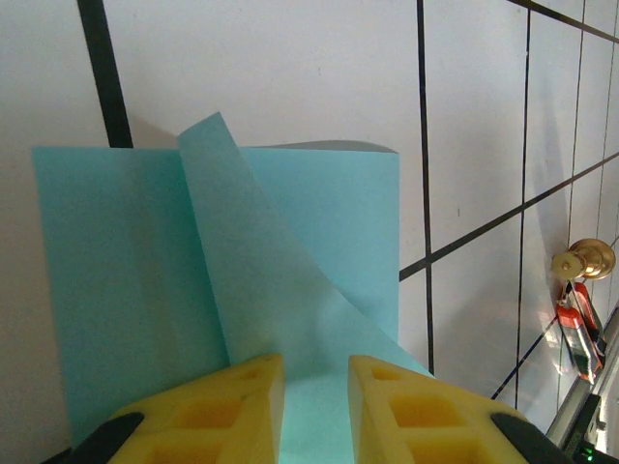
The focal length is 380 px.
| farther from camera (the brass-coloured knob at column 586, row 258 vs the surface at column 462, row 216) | The brass-coloured knob at column 586, row 258 |
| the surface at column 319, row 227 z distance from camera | 10.1 cm |
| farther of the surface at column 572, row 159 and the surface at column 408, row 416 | The surface at column 572, row 159 |
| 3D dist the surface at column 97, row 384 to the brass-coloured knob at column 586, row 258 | 30.2 cm |
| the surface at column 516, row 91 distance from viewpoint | 18.5 cm |
